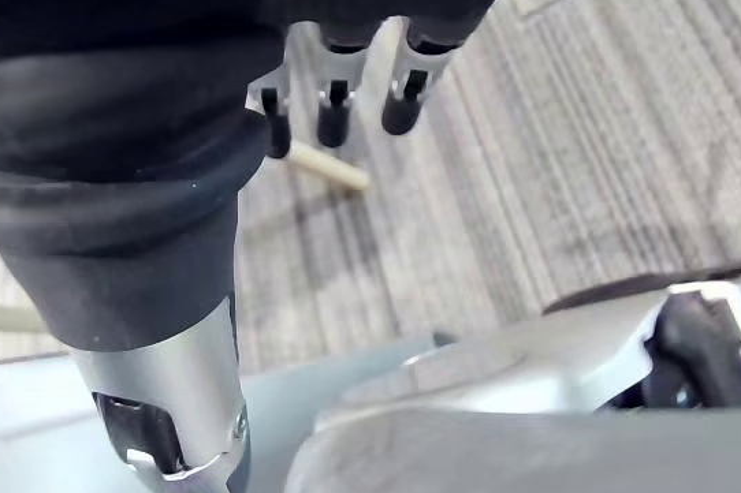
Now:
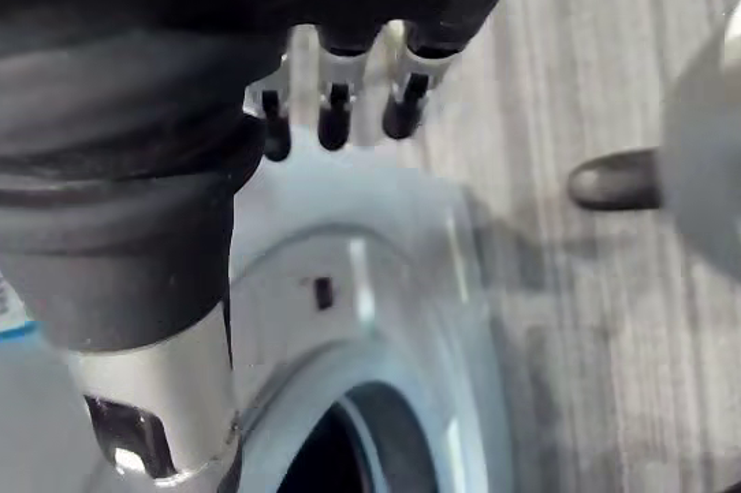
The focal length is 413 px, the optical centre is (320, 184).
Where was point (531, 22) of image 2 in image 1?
[477, 115]
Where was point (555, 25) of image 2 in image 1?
[507, 113]
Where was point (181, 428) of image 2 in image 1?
on the gripper
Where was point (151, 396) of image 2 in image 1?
on the gripper
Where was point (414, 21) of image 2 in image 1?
on the gripper
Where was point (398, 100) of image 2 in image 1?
on the gripper
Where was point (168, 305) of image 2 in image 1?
on the gripper
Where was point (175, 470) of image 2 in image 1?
on the gripper
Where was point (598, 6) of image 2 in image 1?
[554, 81]
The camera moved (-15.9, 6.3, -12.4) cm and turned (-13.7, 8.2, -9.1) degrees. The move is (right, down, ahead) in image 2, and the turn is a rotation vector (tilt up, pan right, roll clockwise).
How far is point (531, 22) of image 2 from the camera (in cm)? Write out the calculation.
Same point in image 1: (477, 115)
Lens distortion: small
Corrected for the turn = (477, 115) rotated by (13.7, -8.2, 9.1) degrees = (437, 36)
Parallax in x = 437 − 531 = -94 px
Pixels from centre = 437 − 320 = 117 px
Depth = (focal length × move right − pixels from centre × move ahead) / parallax = (413 × (-15.9) − 117 × (-12.4)) / (-94) = (-6566.7 − (-1450.8)) / (-94) = -5115.9 / (-94) = 54.4 cm
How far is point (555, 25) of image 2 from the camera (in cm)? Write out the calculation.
Same point in image 1: (507, 113)
Lens distortion: small
Corrected for the turn = (507, 113) rotated by (13.7, -8.2, 9.1) degrees = (465, 40)
Parallax in x = 465 − 555 = -90 px
Pixels from centre = 465 − 320 = 145 px
Depth = (focal length × move right − pixels from centre × move ahead) / parallax = (413 × (-15.9) − 145 × (-12.4)) / (-90) = (-6566.7 − (-1798)) / (-90) = -4768.7 / (-90) = 53.0 cm
